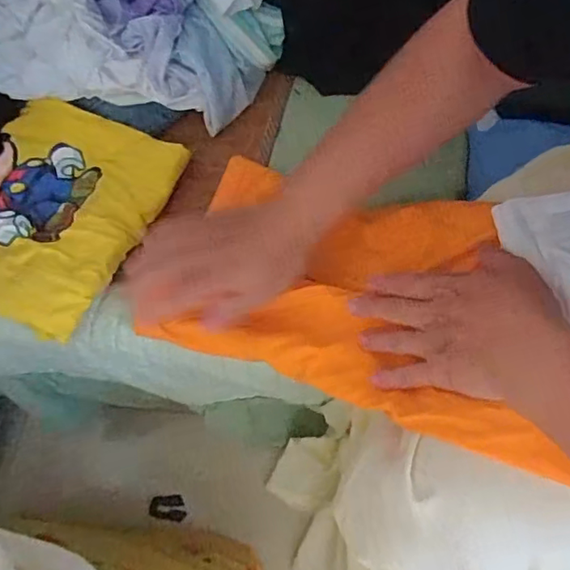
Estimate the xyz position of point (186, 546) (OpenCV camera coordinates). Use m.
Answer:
(-0.119, 0.331, 0.768)

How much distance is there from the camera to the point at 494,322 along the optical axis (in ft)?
1.029

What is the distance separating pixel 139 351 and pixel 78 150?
21.6 centimetres

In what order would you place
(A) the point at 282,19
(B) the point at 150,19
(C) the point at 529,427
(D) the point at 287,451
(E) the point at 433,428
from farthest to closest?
(D) the point at 287,451 > (A) the point at 282,19 > (B) the point at 150,19 > (E) the point at 433,428 > (C) the point at 529,427

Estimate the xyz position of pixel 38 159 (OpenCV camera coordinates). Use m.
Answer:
(-0.244, -0.131, 0.566)

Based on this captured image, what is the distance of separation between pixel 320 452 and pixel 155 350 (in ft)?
1.161

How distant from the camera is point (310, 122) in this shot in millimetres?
560

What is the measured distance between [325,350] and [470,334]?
0.136m

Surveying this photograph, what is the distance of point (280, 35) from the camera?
544 millimetres

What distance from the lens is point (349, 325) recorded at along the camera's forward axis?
0.430 metres

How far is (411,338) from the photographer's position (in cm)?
37.5

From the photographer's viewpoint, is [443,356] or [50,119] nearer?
[443,356]

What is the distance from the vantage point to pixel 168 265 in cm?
44.0

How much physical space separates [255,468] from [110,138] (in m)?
0.810

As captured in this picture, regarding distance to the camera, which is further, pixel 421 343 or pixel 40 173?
pixel 40 173

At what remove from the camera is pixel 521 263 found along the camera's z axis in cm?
33.8

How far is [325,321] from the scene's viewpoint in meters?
0.443

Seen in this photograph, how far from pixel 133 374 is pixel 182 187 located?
0.635 feet

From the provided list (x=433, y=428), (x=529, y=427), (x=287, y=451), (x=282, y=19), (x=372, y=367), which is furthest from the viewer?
(x=287, y=451)

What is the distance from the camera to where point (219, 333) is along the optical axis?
1.526 ft

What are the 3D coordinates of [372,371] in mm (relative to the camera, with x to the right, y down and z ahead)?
(67, 63, 402)

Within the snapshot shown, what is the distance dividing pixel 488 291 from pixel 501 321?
0.91 inches
